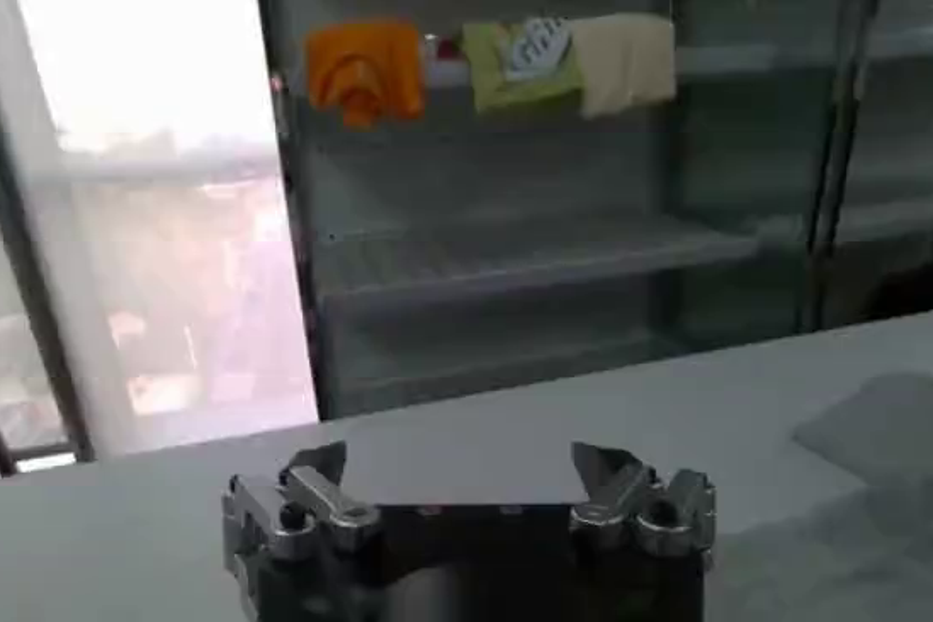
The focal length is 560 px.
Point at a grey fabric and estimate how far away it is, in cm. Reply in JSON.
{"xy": [891, 434], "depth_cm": 39.6}
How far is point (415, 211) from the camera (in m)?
1.348
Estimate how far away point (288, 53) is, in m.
1.198
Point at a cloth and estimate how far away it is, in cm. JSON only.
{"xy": [362, 53], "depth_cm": 86.2}
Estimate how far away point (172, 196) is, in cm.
142.8
